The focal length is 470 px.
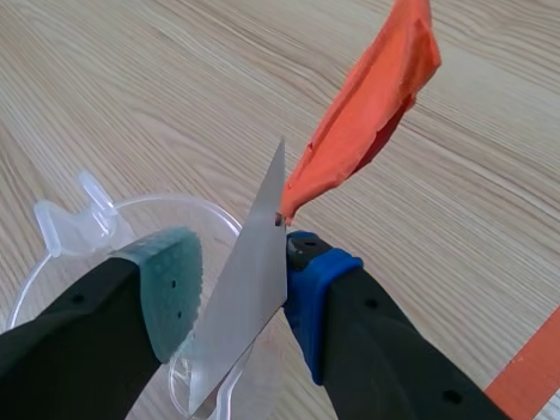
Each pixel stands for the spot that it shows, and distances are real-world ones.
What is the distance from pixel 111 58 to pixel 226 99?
0.12 meters

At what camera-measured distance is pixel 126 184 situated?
0.31 metres

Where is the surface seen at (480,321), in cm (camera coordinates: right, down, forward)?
(9.2, 5.1, 21.2)

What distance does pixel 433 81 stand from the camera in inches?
11.55

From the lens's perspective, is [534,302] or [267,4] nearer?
[534,302]

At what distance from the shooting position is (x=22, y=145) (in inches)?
13.79

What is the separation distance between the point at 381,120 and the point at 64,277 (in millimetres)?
150

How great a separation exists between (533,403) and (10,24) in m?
0.51

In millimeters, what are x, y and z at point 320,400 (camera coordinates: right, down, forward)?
(18, 87, 209)

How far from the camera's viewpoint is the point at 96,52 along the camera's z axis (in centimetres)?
39.1

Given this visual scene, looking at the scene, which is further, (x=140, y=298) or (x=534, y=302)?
(x=534, y=302)

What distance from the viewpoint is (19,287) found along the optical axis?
0.28 meters

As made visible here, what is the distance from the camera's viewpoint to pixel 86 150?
331 millimetres

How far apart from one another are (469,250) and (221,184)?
146 millimetres

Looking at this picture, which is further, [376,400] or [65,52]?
[65,52]

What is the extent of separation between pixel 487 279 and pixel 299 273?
6.09 inches

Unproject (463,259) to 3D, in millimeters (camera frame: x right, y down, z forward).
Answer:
(91, 24, 229)

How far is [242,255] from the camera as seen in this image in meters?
0.11

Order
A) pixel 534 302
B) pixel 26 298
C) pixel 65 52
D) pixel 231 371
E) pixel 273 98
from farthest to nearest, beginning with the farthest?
pixel 65 52 > pixel 273 98 > pixel 534 302 > pixel 26 298 > pixel 231 371

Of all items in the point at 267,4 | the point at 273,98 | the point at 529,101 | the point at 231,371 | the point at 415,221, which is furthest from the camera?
the point at 267,4

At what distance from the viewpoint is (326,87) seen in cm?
31.1

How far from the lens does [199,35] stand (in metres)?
0.37

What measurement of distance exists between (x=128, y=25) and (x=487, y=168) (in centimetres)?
31.0
